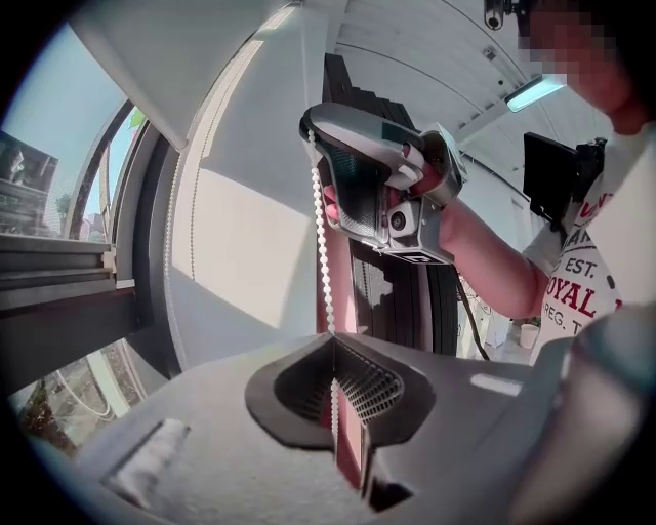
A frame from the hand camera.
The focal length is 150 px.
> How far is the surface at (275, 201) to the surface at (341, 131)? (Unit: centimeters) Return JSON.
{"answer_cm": 14.7}
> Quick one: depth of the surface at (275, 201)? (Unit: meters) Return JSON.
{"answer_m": 0.213}
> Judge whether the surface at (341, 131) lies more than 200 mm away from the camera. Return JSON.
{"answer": false}
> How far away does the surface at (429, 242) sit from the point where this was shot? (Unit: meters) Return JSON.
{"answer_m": 0.121}
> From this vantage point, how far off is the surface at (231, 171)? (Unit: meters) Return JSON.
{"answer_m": 0.201}
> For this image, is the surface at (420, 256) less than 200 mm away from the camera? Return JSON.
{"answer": true}
